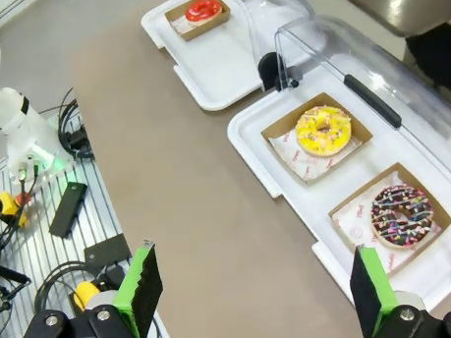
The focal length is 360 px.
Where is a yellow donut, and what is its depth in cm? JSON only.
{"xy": [322, 130], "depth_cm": 58.5}
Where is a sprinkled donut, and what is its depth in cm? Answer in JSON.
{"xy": [401, 208], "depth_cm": 47.2}
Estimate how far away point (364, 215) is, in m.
0.514
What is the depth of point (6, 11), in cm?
317.7
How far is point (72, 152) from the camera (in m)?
0.921
